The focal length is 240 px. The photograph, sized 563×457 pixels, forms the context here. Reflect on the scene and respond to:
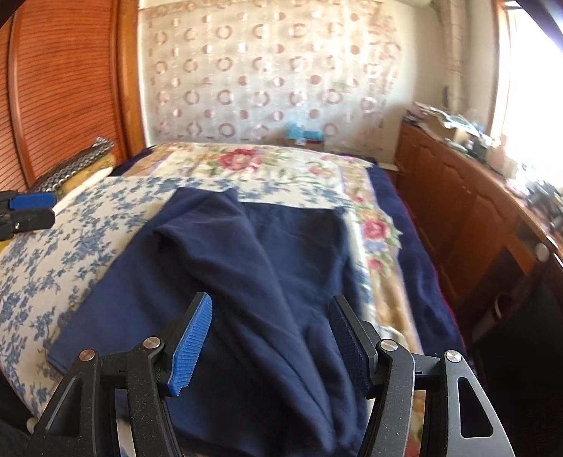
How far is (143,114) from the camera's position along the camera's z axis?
1878 millimetres

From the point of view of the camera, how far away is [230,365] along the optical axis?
0.158 m

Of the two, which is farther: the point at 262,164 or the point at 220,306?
the point at 262,164

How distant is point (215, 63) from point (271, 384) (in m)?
2.200

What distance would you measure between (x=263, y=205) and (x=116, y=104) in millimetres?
1323

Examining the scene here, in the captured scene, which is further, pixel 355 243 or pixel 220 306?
pixel 355 243

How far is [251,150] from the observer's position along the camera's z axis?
1.341 meters

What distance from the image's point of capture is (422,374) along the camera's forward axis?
0.195 ft

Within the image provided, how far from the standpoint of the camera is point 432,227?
1.336m

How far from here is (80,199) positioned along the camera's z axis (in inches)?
15.01

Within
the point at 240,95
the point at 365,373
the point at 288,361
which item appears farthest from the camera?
the point at 240,95

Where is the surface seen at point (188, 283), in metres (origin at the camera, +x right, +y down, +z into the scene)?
(-0.092, 0.054, 0.216)

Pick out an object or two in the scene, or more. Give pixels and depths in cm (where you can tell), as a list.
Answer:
- bedspread (46, 251)
- navy garment (238, 281): 20.1 cm

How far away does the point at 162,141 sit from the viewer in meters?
2.066

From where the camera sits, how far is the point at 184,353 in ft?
0.233

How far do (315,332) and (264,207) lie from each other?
211mm

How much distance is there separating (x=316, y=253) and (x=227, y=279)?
109 mm

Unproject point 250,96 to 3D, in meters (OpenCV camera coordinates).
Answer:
(-0.250, -1.137, 1.802)
